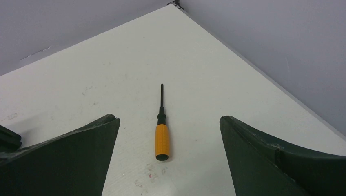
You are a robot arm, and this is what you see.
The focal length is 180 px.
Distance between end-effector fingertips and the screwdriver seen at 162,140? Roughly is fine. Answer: Approx. 12 centimeters.
